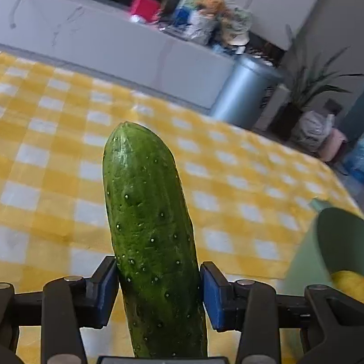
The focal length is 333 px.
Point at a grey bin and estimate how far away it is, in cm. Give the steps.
Position in the image: (246, 86)
Opposite edges: (225, 82), (267, 102)
Apparent span = √((267 - 225)² + (102 - 82)²) = 47 px
True span ≈ 22.6 cm
Depth = focal length × true span / apparent span = 333 × 22.6 / 47 = 160.1 cm
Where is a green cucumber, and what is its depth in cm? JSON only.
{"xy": [150, 220], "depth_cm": 12.3}
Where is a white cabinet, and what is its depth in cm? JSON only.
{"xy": [72, 24], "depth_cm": 141.2}
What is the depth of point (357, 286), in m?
0.247
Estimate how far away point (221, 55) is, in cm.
163.0
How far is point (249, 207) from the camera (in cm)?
38.6
